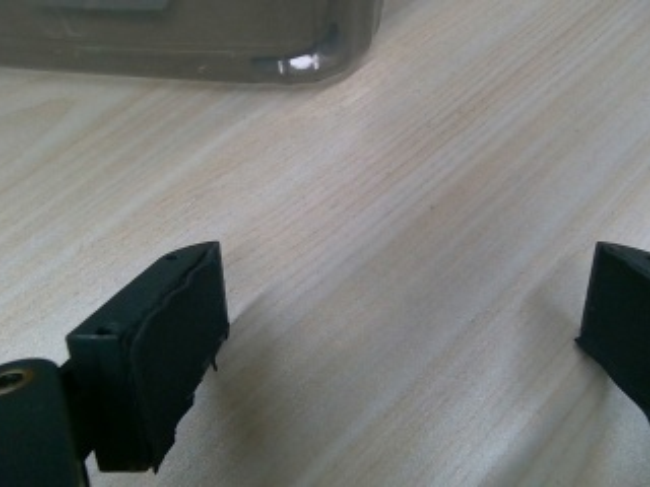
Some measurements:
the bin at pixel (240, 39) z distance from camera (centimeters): 15
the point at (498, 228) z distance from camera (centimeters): 11
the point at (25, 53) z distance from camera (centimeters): 16
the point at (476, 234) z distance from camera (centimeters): 11
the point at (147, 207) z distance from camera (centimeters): 12
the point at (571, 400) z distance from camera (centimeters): 9
